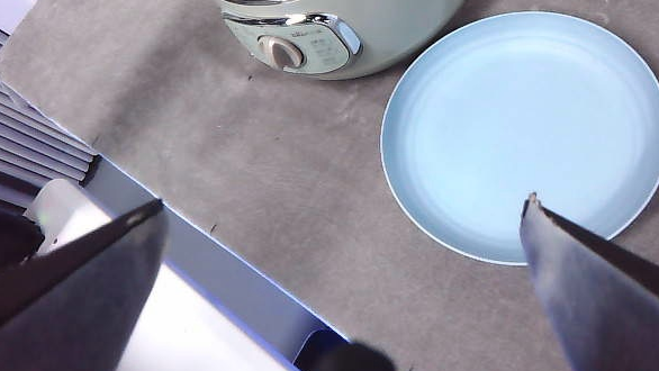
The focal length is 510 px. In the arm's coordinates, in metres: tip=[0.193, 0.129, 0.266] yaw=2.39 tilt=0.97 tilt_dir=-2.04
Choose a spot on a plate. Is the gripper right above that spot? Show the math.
Plate: pixel (525, 133)
Where the gripper would land: (483, 342)
Offset right in the image ~ 0.052 m
Offset up in the image ~ 0.142 m
Image right, in the arm's axes = (cos(yaw), sin(yaw)) = (cos(2.39), sin(2.39)) = (-0.731, 0.683)
Image up, in the arm's axes = (-sin(yaw), cos(yaw)) = (-0.683, -0.731)
Move = offset right * image right + offset up * image up = 0.052 * (-0.731, 0.683) + 0.142 * (-0.683, -0.731) = (-0.135, -0.068) m
Goal = tip + move = (0.193, 0.129) + (-0.135, -0.068) = (0.058, 0.061) m
Length of the move = sqrt((-0.135)**2 + (-0.068)**2) = 0.151 m
Lined up (within 0.02 m)? 0.151 >= 0.02, so no
